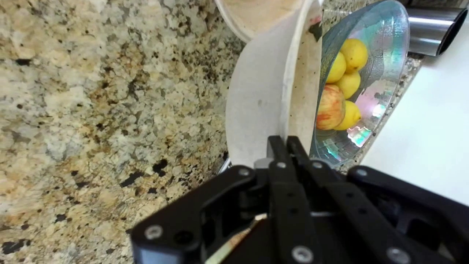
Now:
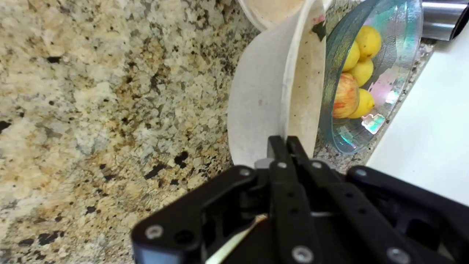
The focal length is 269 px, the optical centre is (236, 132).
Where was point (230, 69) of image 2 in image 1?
[213, 77]
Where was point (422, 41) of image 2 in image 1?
[409, 56]
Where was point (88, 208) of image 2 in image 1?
[57, 216]
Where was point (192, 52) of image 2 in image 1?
[173, 59]
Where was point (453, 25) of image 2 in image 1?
[439, 41]
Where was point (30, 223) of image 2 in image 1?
out of view
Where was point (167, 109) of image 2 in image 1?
[146, 115]
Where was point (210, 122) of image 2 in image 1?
[191, 130]
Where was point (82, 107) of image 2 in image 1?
[53, 112]
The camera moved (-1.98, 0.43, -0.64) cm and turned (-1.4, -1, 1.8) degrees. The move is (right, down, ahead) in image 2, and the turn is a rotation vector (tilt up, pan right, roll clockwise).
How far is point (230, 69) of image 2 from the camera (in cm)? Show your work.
In image 1: (213, 77)
Lens distortion: small
Without the rotation = (213, 77) rotated by (1.4, 1, -1.8) degrees = (216, 71)
Disparity in x = 216 - 230 = -14 px
Pixels from centre = 216 - 236 = -20 px
Depth = (focal length * move right - pixels from centre * move ahead) / disparity = (269 * (-1.98) - (-20) * (-0.64)) / (-14) = (-532.62 - 12.8) / (-14) = -545.42 / (-14) = 39.0 cm
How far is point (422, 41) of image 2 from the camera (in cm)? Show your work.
In image 1: (409, 56)
Lens distortion: small
Without the rotation = (409, 56) rotated by (1.4, 1, -1.8) degrees = (414, 42)
Disparity in x = 414 - 422 = -8 px, too small to triangulate
Estimated depth: about 59.3 cm
